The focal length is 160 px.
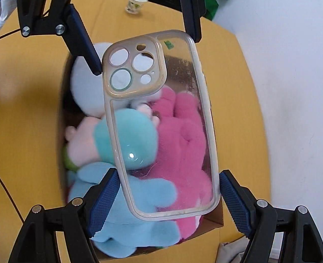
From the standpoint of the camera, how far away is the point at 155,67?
0.332 feet

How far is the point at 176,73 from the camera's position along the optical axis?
0.353 feet

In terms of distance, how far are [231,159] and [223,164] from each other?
0.140ft

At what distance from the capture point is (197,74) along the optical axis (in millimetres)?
104

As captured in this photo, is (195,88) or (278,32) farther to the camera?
(278,32)

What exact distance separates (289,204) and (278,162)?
0.748 ft

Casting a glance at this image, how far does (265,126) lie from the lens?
1.910ft

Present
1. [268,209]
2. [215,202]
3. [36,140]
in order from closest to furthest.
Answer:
[268,209] → [215,202] → [36,140]

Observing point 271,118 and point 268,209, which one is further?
point 271,118

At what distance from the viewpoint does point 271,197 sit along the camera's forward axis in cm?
52.4

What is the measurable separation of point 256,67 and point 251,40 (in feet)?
0.444

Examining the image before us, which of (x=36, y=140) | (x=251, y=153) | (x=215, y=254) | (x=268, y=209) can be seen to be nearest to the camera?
(x=268, y=209)

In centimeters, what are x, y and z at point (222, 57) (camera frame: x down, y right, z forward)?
(-30.3, 24.7, 55.2)

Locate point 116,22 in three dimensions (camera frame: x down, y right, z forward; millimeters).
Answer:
(-324, -140, 369)

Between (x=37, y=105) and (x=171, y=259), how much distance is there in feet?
1.502

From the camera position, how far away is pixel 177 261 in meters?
0.292

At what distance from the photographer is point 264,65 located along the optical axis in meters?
0.519

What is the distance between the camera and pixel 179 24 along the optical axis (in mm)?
491

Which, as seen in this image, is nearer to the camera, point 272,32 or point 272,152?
point 272,32

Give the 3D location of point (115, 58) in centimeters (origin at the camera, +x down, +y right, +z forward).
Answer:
(-5.3, -3.5, 10.4)

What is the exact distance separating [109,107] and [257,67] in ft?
2.286

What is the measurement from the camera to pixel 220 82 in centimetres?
50.1

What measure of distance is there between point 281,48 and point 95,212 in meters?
0.723
